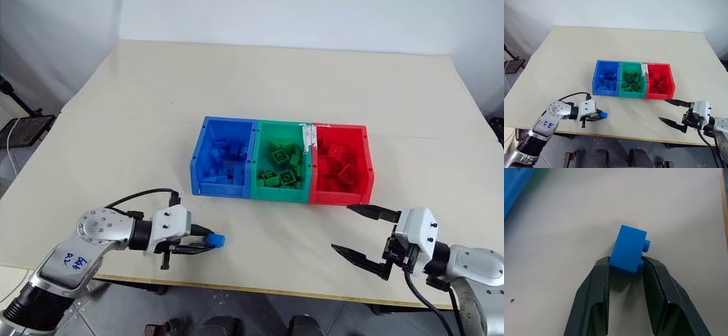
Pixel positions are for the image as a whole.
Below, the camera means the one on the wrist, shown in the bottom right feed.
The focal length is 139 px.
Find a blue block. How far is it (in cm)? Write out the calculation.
Position in the image: (627, 249)
Opposite edges: (623, 273), (636, 229)
Apparent size = √((636 − 623)² + (273 − 229)²) = 46 px
Real size ≈ 3.2 cm
Distance from the camera = focal length × real size / apparent size = 139 × 3.2 / 46 = 9.7 cm
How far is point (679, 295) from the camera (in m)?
0.061
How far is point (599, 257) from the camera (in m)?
0.110
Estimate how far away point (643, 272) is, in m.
0.089
